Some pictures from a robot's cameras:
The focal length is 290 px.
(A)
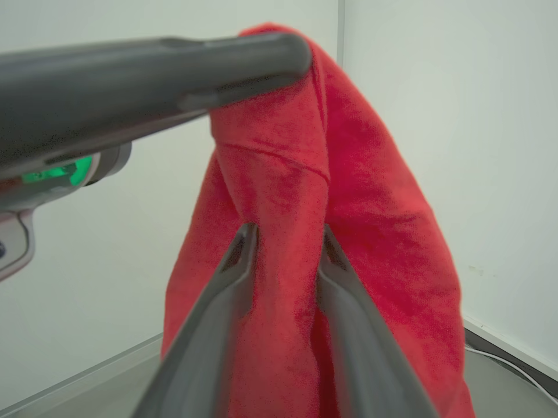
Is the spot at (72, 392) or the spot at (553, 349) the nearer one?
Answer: The nearer one is the spot at (553, 349).
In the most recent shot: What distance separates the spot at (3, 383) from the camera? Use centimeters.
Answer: Maybe 51.3 centimeters.
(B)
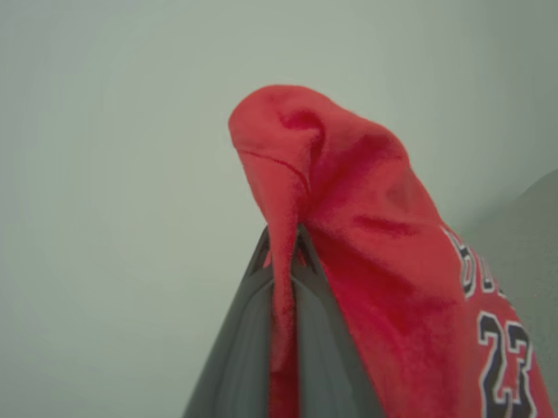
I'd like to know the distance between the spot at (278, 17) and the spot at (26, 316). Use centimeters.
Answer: My estimate is 54.5 centimeters.
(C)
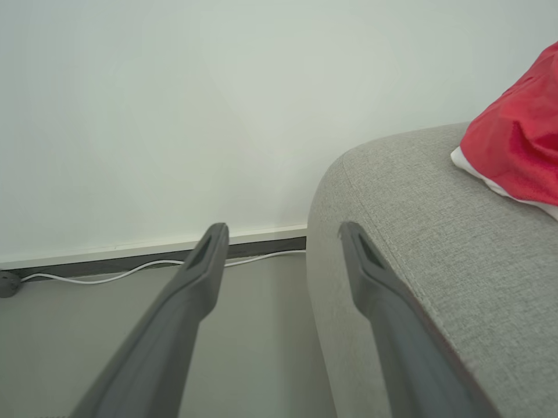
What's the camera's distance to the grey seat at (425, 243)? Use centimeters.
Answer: The grey seat at (425, 243) sits about 18.2 centimeters away.
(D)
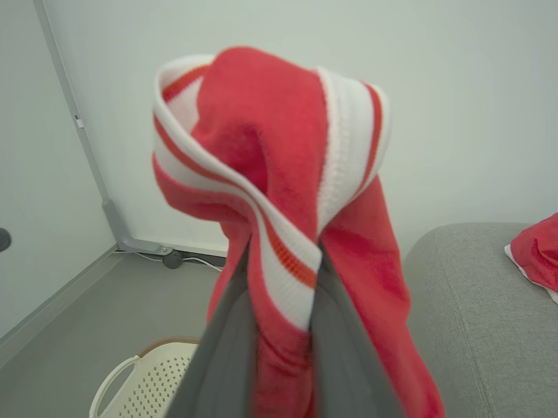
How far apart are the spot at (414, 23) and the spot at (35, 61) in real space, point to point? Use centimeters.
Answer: roughly 78.4 centimeters
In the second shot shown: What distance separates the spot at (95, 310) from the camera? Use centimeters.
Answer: It's roughly 40.0 centimeters from the lens.
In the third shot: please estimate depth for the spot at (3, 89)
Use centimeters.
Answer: Roughly 38.0 centimeters.
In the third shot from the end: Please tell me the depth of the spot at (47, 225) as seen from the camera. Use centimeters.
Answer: 36.2 centimeters or so.
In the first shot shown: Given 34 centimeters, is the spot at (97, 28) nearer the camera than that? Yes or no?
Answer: no
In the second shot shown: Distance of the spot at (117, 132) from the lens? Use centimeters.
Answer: Its depth is about 37.0 centimeters.
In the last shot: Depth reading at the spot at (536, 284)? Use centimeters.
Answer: Close to 30.9 centimeters.
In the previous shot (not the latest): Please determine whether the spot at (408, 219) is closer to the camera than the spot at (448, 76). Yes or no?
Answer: yes
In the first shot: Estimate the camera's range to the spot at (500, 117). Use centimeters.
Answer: Approximately 48.4 centimeters.
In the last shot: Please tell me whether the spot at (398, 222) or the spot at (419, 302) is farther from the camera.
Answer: The spot at (398, 222), it's more distant.
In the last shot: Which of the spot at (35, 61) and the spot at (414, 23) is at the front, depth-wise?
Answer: The spot at (414, 23) is in front.
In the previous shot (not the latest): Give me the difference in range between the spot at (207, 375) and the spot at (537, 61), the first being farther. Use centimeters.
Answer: About 20.8 centimeters further away.
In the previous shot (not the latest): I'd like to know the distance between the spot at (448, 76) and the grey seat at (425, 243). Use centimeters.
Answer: ~37.6 centimeters
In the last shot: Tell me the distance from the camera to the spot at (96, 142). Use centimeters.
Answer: Its depth is about 76.1 centimeters.
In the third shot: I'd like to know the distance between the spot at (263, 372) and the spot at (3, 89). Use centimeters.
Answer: Straight line: 54.6 centimeters.
